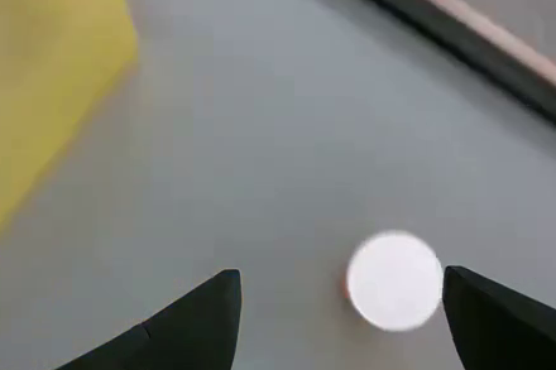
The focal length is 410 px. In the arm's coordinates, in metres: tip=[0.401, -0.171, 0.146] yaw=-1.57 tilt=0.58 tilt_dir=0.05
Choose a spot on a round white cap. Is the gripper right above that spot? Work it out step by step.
Round white cap: pixel (394, 277)
Spot straight below the gripper: (336, 303)
Offset right in the image ≈ 0.026 m
Offset up in the image ≈ 0.011 m
Image right, in the arm's axes = (cos(yaw), sin(yaw)) = (cos(-1.57), sin(-1.57)) = (0.001, -1.000)
Image up, in the arm's axes = (-sin(yaw), cos(yaw)) = (1.000, 0.001)
Move = offset right × image right + offset up × image up = 0.026 × (0.001, -1.000) + 0.011 × (1.000, 0.001) = (0.011, -0.026) m
New position = tip + move = (0.401, -0.171) + (0.011, -0.026) = (0.412, -0.197) m
Length of the move = √(0.011² + (-0.026)²) = 0.028 m
Lined up (within 0.02 m)? 0.028 ≥ 0.02, so no
